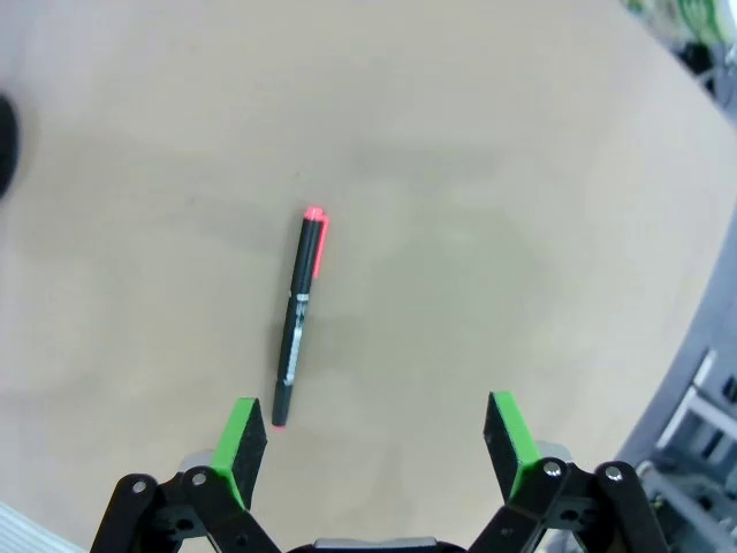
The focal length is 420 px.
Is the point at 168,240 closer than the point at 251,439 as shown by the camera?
No

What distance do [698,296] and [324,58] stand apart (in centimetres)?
34.2

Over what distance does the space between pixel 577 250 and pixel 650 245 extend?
2.79 inches

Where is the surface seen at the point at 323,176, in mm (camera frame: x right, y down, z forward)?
(-25, -60, 222)

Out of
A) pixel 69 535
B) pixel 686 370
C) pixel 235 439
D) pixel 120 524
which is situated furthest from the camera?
pixel 686 370

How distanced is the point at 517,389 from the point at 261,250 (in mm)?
191

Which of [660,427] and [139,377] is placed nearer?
[139,377]

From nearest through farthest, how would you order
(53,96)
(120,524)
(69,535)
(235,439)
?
(120,524)
(235,439)
(53,96)
(69,535)

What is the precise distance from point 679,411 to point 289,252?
208.2 centimetres

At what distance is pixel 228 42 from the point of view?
7.71 inches

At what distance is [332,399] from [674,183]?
0.29 m

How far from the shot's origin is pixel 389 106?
0.22 metres

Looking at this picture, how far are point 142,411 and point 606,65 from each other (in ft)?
1.28

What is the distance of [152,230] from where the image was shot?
21.6cm

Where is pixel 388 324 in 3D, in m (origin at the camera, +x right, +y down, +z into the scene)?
(0.012, 0.022, 0.247)

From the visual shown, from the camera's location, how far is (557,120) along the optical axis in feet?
0.75

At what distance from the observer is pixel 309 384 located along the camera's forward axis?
250mm

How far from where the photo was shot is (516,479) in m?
0.10

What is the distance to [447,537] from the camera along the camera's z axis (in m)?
0.30

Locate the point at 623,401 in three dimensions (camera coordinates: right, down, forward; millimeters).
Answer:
(210, 95, 291)

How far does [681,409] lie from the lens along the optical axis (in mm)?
1522

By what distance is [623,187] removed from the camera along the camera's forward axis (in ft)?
0.81

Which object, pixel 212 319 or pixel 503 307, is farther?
pixel 503 307
